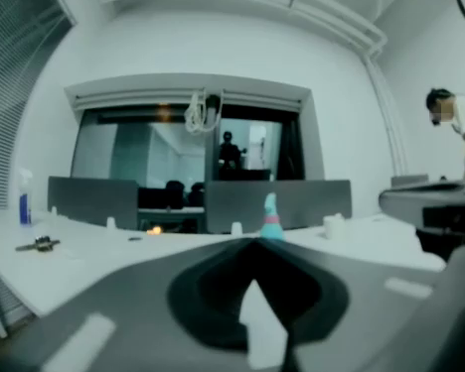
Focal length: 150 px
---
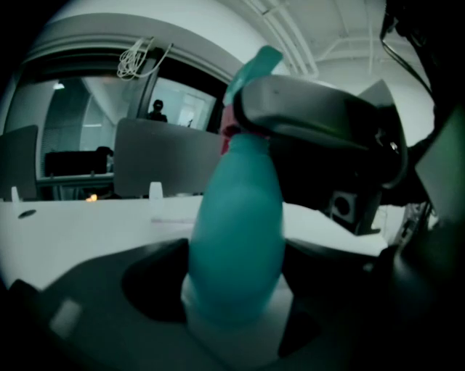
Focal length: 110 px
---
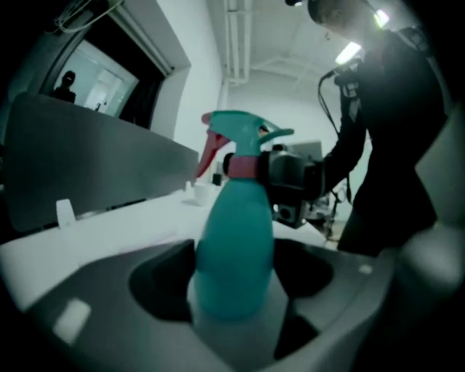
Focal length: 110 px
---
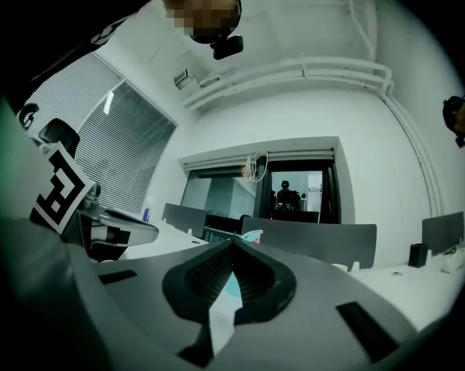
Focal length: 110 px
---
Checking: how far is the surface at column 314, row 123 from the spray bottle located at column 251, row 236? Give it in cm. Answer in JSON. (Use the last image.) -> {"value_cm": 124.0}
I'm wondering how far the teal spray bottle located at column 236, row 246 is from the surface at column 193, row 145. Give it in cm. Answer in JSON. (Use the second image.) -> {"value_cm": 38.5}
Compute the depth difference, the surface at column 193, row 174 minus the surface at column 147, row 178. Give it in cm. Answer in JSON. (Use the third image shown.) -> {"value_cm": 33.3}
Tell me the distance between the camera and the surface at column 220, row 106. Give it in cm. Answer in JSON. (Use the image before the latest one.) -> {"value_cm": 164.3}
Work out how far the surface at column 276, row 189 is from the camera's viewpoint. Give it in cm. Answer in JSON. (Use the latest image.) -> {"value_cm": 128.6}
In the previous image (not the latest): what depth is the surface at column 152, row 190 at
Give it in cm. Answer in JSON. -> {"value_cm": 35.9}
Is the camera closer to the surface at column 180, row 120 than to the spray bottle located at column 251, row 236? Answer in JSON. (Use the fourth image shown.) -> {"value": false}
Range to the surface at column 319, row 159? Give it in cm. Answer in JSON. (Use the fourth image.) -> {"value_cm": 93.1}
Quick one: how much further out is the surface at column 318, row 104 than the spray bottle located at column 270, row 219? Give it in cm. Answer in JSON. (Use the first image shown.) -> {"value_cm": 61.9}
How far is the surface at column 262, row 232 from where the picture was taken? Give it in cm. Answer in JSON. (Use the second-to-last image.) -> {"value_cm": 6.1}
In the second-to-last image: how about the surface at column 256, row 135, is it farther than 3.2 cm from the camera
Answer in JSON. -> {"value": true}
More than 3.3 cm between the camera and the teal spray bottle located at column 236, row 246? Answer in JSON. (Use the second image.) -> {"value": true}
